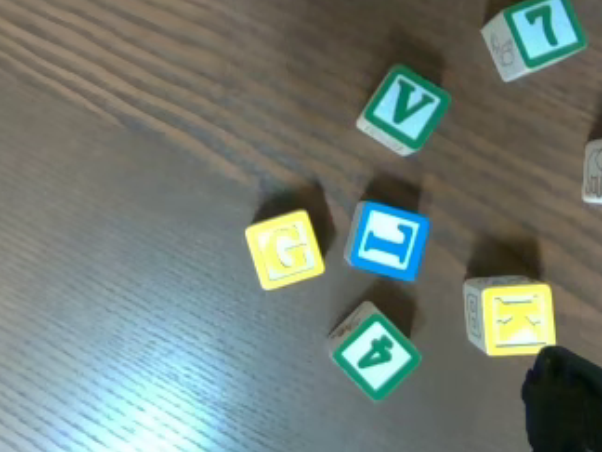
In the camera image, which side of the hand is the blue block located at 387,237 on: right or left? Right.
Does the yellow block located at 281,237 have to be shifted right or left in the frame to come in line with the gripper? Left.
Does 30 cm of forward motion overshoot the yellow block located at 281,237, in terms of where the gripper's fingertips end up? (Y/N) Y.
